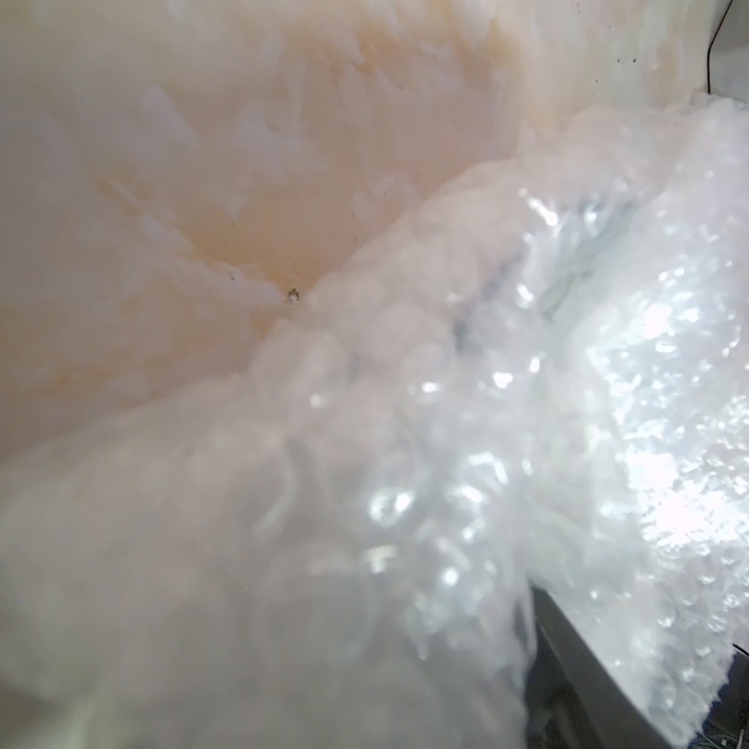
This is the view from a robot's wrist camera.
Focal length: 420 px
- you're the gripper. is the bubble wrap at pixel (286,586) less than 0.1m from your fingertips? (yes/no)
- Yes.
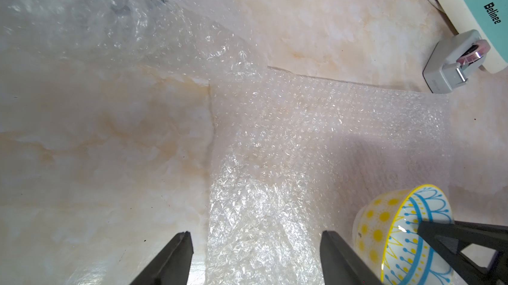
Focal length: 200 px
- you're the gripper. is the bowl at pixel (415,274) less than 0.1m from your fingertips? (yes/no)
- No.
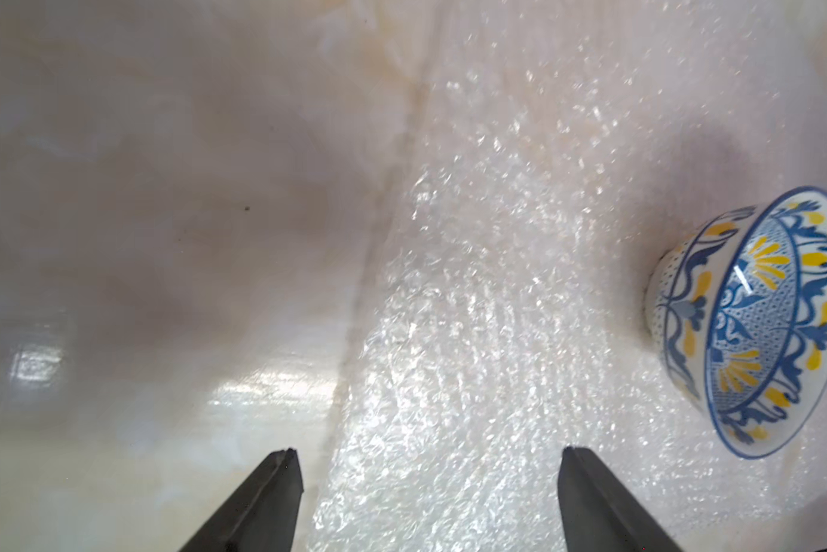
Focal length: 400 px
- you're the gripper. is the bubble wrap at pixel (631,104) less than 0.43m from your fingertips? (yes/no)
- Yes.
